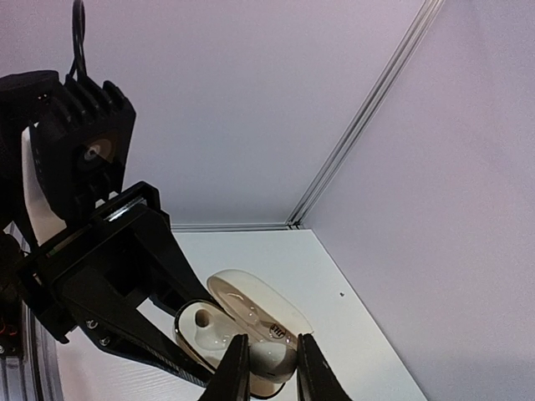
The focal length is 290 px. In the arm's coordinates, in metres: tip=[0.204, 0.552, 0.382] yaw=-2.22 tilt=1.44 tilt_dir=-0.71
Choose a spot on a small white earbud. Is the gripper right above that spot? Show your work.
Small white earbud: pixel (273, 361)
Going straight down, the gripper lands at: (272, 346)
Offset right in the image ≈ -0.004 m
Offset up in the image ≈ -0.010 m
Image right, in the arm's axes = (cos(yaw), sin(yaw)) = (cos(-2.22), sin(-2.22)) = (-0.605, -0.797)
Image up, in the arm's axes = (-sin(yaw), cos(yaw)) = (0.797, -0.605)
Move = offset right · image right + offset up · image up = -0.004 · (-0.605, -0.797) + (-0.010) · (0.797, -0.605) = (-0.006, 0.009) m
New position = tip + move = (0.204, 0.552) + (-0.006, 0.009) = (0.198, 0.561) m
Distance to move = √((-0.006)² + 0.009²) = 0.011 m
Lined up (within 0.02 m)? 0.011 < 0.02, so yes
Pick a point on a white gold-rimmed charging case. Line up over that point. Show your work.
White gold-rimmed charging case: pixel (255, 311)
Going straight down, the gripper lands at: (272, 346)
Offset right in the image ≈ -0.005 m
Offset up in the image ≈ 0.019 m
Image right, in the arm's axes = (cos(yaw), sin(yaw)) = (cos(-2.22), sin(-2.22)) = (-0.605, -0.797)
Image up, in the arm's axes = (-sin(yaw), cos(yaw)) = (0.797, -0.605)
Move = offset right · image right + offset up · image up = -0.005 · (-0.605, -0.797) + 0.019 · (0.797, -0.605) = (0.018, -0.008) m
New position = tip + move = (0.204, 0.552) + (0.018, -0.008) = (0.222, 0.544) m
Distance to move = √(0.018² + (-0.008)²) = 0.01970 m
Lined up before the move (within 0.02 m)? 0.01970 < 0.02, so yes
